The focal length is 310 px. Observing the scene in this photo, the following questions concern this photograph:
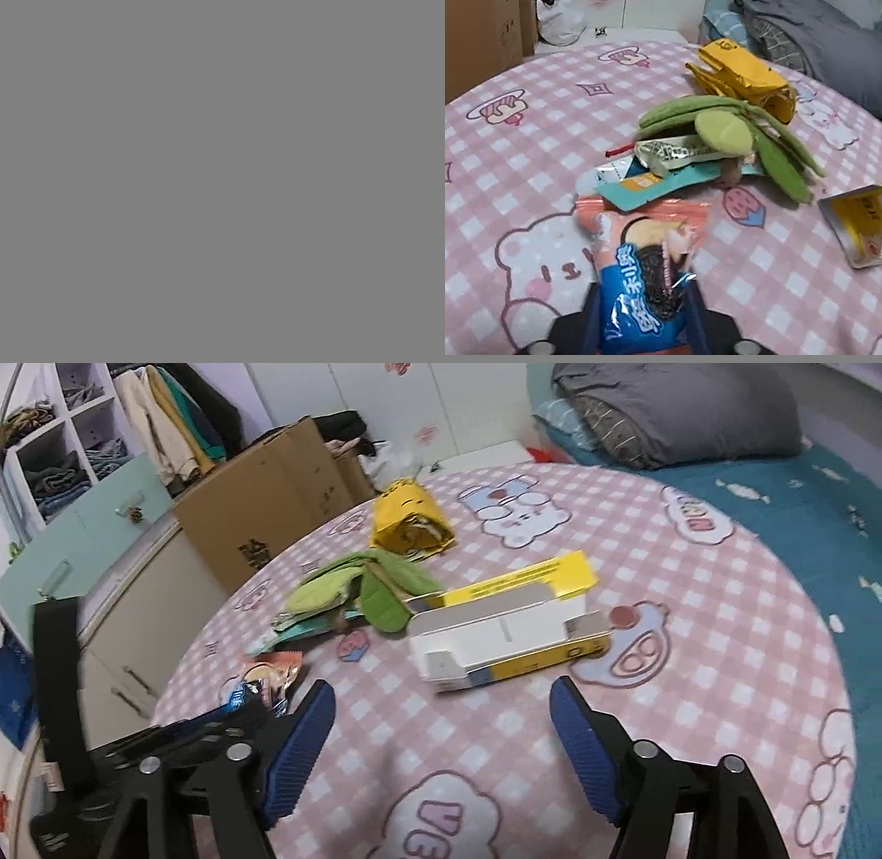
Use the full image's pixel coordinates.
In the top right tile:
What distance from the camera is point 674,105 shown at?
0.185 meters

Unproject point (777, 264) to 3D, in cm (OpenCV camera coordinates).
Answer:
(6.0, 4.4, 14.7)

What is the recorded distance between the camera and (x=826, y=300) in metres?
0.135

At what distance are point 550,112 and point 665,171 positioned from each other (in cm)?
11.3

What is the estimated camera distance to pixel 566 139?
19.2 cm

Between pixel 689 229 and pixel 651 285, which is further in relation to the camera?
pixel 689 229

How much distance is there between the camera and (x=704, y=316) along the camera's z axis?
0.088 metres

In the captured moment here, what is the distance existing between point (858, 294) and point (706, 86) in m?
0.190

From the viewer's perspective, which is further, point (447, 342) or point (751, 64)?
point (751, 64)

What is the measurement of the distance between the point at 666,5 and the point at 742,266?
4.601 feet

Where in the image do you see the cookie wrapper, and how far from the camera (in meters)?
[639, 280], 0.106 meters

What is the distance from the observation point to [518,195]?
0.153 meters

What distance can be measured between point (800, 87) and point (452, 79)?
766 mm

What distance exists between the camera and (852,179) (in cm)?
21.5

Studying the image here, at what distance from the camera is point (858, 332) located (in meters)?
0.122

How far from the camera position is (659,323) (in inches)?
3.83

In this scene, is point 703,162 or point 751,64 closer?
point 703,162

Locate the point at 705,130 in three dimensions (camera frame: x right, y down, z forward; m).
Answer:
(0.021, -0.024, 0.155)
